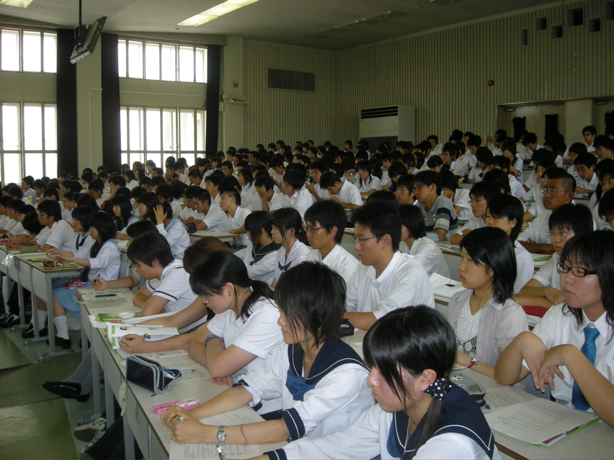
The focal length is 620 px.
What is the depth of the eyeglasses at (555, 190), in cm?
390.0
